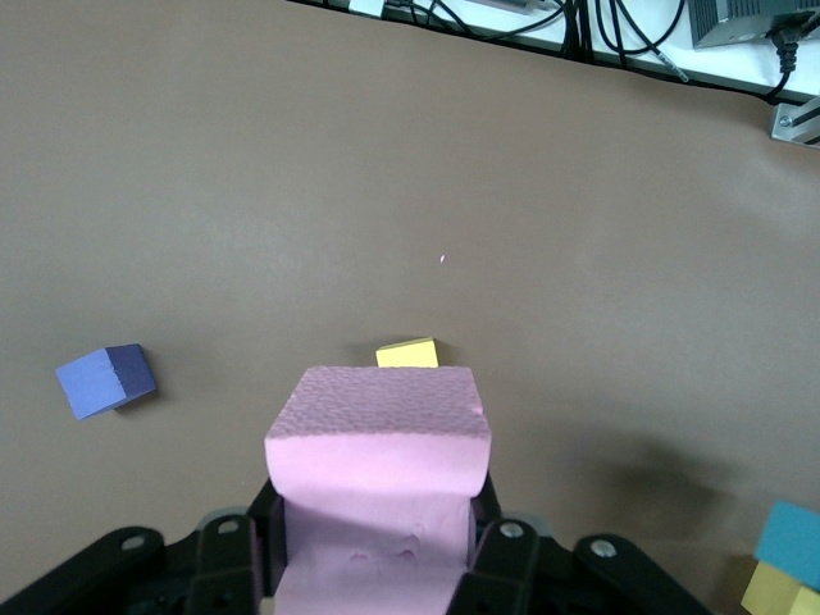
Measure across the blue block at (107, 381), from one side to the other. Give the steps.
Physical span: about 6.2 cm
Edge pixels: (95, 353), (118, 407)
Span in pixels = sqrt((118 - 95)^2 + (407 - 353)^2) = 59 px
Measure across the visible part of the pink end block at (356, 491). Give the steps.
Physical span: about 5.4 cm
Edge pixels: (278, 491), (478, 491)
Span in pixels = 478 - 278 = 200 px
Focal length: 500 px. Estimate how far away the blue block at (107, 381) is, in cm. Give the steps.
Distance = focal length * physical span / span in pixels = 500 * 6.2 / 59 = 52.5 cm
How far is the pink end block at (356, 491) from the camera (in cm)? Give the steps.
Distance = focal length * physical span / span in pixels = 500 * 5.4 / 200 = 13.5 cm
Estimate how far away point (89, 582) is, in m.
0.094
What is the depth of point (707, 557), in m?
0.565
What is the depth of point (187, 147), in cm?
57.6
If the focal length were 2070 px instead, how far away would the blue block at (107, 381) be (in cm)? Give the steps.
Distance = focal length * physical span / span in pixels = 2070 * 6.2 / 59 = 217.5 cm
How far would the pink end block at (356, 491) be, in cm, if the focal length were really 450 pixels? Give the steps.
Distance = focal length * physical span / span in pixels = 450 * 5.4 / 200 = 12.2 cm
